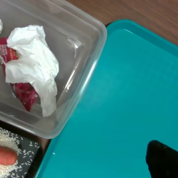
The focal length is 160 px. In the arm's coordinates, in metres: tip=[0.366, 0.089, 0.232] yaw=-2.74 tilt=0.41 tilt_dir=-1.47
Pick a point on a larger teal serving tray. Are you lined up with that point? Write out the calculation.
Larger teal serving tray: at (149, 99)
Going straight down, the gripper lands at: (56, 100)
Error right in the image ≈ 0.206 m
Error up in the image ≈ -0.002 m
Image right, in the arm's axes = (cos(yaw), sin(yaw)) = (cos(-2.74), sin(-2.74)) = (-0.920, -0.391)
Image up, in the arm's axes = (-sin(yaw), cos(yaw)) = (0.391, -0.920)
Move = error right * image right + error up * image up = 0.206 * (-0.920, -0.391) + (-0.002) * (0.391, -0.920) = (-0.190, -0.079) m
New position = tip + move = (0.366, 0.089) + (-0.190, -0.079) = (0.176, 0.010) m
Distance to move = sqrt((-0.190)^2 + (-0.079)^2) = 0.206 m
Lined up (within 0.02 m)? 0.206 >= 0.02, so no
